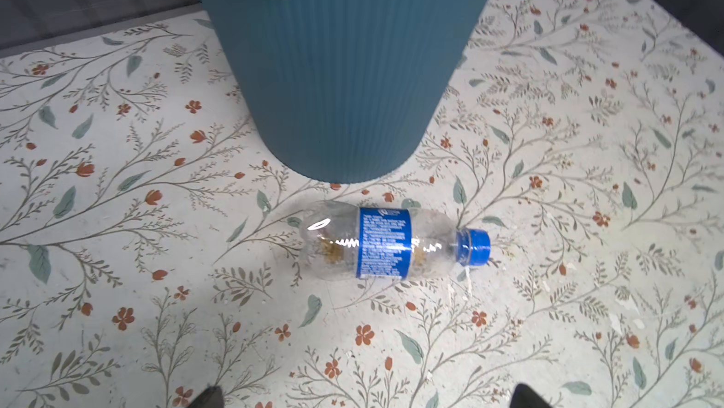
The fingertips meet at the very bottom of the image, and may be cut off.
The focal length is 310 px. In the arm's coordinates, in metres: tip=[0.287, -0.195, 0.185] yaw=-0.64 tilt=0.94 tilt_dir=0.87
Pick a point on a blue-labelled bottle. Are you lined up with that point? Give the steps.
Blue-labelled bottle: pixel (360, 242)
Going straight down, the gripper lands at: (344, 401)
Error right in the picture ≈ 0.008 m
Error up in the picture ≈ 0.100 m
Picture right, in the arm's axes = (cos(yaw), sin(yaw)) = (cos(-0.64), sin(-0.64)) = (0.802, -0.597)
Picture up, in the arm's axes = (-sin(yaw), cos(yaw)) = (0.597, 0.802)
Move = error right × picture right + error up × picture up = 0.008 × (0.802, -0.597) + 0.100 × (0.597, 0.802) = (0.066, 0.075) m
Target = tip + move = (0.287, -0.195) + (0.066, 0.075) = (0.353, -0.120) m
Distance to move = √(0.066² + 0.075²) = 0.100 m
Lined up (within 0.02 m)? 0.100 ≥ 0.02, so no
